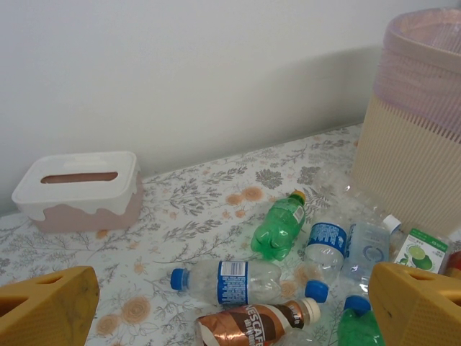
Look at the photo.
depth to the blue label located at <233, 273>:
38.9 centimetres
required jaw opening for the blue label located at <233, 273>:
4.0 centimetres
